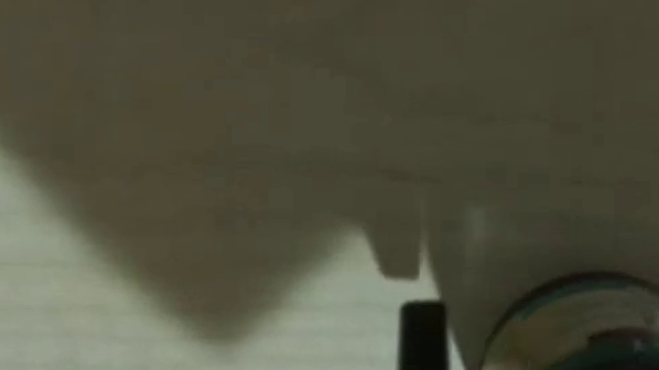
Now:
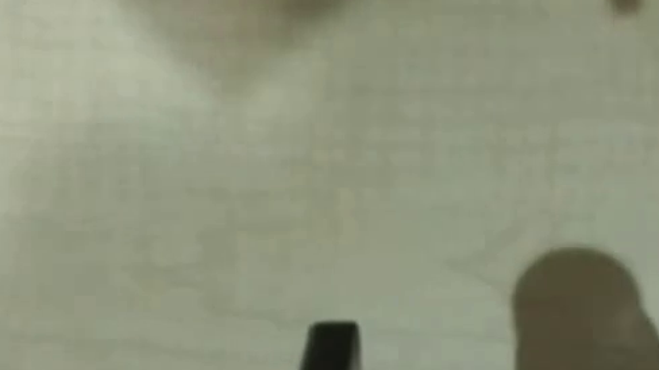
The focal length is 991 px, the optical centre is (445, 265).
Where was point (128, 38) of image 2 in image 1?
out of view
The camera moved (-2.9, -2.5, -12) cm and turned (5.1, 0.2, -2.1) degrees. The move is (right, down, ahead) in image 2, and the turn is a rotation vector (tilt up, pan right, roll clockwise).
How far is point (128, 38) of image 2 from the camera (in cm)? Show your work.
Match in image 1: out of view, so can't triangulate
Depth ≈ 32.0 cm
